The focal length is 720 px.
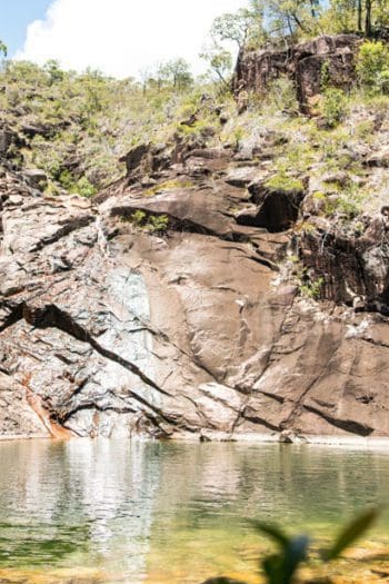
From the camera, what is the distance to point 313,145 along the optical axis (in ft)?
149

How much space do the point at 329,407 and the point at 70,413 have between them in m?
11.7

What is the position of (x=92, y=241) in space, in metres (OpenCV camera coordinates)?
(-5.58, -2.77, 39.43)

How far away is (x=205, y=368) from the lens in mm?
34777

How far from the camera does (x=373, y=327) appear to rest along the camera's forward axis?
115 ft

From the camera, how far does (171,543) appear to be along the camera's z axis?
34.3 feet

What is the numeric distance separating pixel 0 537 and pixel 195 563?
3.08 metres

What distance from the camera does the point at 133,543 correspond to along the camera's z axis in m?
10.5

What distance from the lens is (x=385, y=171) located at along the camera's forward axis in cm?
4052

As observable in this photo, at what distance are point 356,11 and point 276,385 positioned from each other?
35602mm

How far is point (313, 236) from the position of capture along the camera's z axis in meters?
38.3

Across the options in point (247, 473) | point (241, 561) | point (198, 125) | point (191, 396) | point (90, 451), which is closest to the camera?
point (241, 561)

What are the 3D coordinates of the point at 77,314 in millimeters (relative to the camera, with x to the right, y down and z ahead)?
(-5842, 1069, 36067)

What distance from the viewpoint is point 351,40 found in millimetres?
52013

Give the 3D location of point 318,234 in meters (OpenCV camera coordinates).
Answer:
(6.49, -3.08, 38.17)

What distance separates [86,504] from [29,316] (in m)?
23.2

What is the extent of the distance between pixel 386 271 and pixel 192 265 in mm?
9799

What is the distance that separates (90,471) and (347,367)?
16.7 m

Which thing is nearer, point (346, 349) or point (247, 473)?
point (247, 473)

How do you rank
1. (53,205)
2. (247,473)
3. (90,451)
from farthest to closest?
(53,205) → (90,451) → (247,473)

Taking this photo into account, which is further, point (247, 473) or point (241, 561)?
point (247, 473)

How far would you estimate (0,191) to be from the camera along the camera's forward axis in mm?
42802
